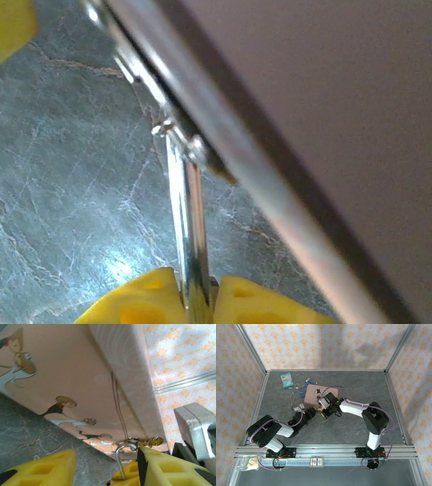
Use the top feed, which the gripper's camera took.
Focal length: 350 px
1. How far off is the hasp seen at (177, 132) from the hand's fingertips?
0.053 m
